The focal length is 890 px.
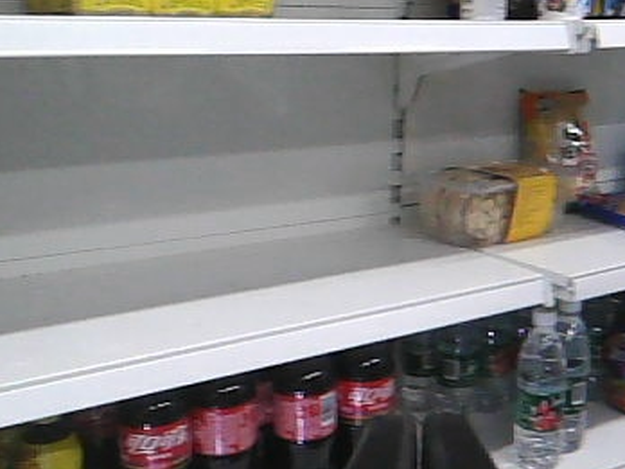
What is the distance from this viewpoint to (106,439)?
3.373 feet

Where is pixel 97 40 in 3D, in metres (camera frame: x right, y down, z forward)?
(-0.164, -0.149, 0.715)

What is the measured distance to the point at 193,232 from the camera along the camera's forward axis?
1.17m

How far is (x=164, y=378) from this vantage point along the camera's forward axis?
32.10 inches

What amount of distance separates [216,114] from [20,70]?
230 millimetres

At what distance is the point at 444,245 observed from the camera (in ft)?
3.85

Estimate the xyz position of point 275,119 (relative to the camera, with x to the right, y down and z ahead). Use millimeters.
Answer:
(-48, -150, 1183)

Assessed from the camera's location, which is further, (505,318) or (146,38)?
(505,318)

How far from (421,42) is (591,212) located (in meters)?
0.57

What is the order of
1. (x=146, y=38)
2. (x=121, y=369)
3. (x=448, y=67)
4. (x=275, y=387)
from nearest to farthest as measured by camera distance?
1. (x=146, y=38)
2. (x=121, y=369)
3. (x=275, y=387)
4. (x=448, y=67)

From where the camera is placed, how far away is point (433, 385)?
4.304ft

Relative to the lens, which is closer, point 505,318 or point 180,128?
point 180,128

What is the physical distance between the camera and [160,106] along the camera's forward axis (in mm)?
1119

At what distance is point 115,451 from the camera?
3.364 feet

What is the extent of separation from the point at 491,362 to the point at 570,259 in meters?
0.27

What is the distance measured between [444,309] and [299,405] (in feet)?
0.69

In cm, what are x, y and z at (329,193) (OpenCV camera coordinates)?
(2.3, -5.7, 124.2)

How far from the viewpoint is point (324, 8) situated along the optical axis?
116.0 centimetres

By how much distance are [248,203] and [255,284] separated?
0.647 ft

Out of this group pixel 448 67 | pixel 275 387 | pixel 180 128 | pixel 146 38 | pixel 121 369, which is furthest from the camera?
pixel 448 67

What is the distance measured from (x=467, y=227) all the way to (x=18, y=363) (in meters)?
0.57

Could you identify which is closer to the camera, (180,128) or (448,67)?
(180,128)

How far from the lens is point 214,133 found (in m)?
1.16
